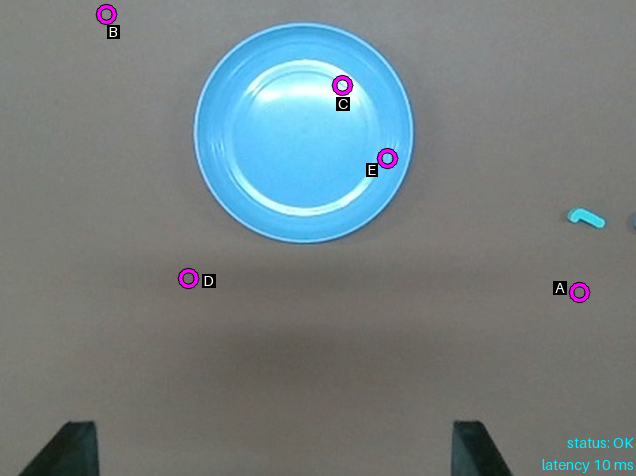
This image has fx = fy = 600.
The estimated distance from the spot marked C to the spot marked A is 30 cm.
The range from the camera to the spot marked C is 55 cm.
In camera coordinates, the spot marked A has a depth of 58 cm.
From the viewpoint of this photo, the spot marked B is 54 cm away.
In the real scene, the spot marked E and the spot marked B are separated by 29 cm, point to point.
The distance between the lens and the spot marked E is 55 cm.
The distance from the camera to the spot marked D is 58 cm.
